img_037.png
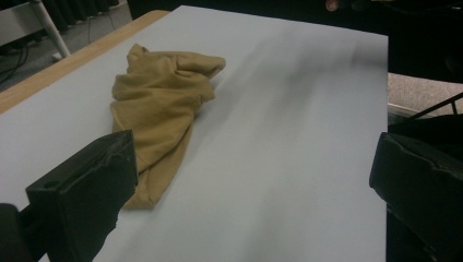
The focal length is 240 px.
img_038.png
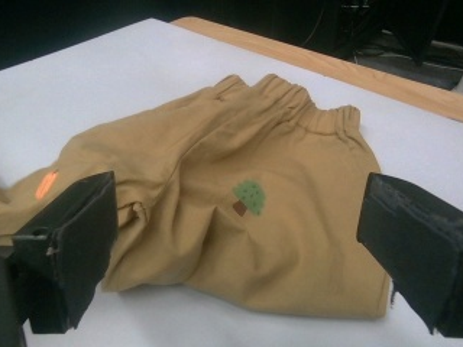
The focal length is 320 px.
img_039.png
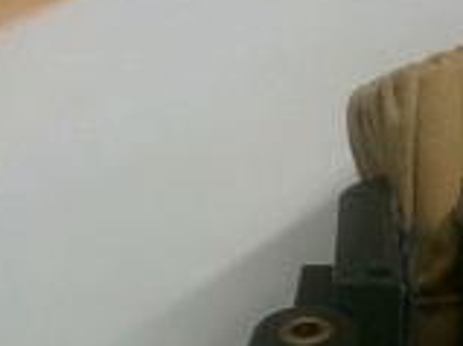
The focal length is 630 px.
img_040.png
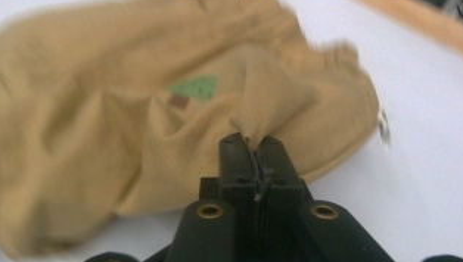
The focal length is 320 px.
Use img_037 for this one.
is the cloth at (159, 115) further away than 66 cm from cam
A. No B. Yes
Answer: A
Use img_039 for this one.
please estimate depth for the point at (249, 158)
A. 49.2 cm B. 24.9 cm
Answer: B
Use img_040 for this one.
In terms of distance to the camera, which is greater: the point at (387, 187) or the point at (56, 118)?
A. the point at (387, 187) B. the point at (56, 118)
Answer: A
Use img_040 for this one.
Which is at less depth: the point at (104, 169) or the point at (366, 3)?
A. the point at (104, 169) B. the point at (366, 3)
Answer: A
